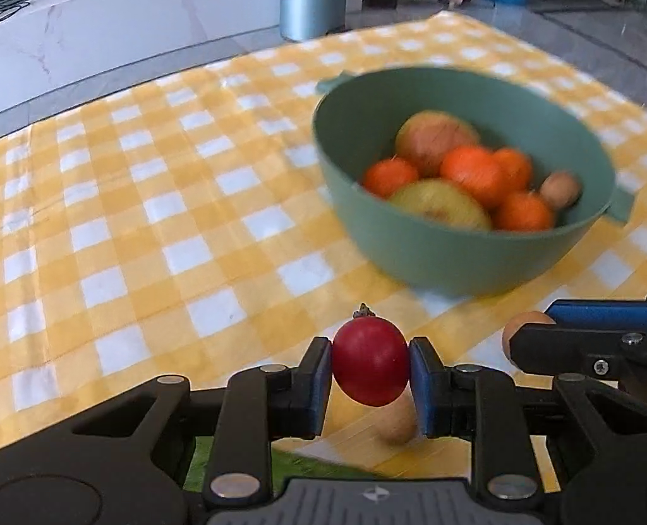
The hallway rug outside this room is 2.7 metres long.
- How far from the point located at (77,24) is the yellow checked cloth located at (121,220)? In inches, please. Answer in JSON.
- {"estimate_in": 54.0}
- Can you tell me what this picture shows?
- A black gripper holds a small round red item over a table with a yellow and white checked cloth, near a green bowl of fruit.
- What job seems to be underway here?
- Picking up and moving produce
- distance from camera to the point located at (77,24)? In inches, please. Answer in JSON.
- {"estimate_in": 49.8}
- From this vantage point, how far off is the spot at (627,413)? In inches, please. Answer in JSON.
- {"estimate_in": 2.9}
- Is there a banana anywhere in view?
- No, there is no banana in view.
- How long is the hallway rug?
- The hallway rug is 2.7 metres long.
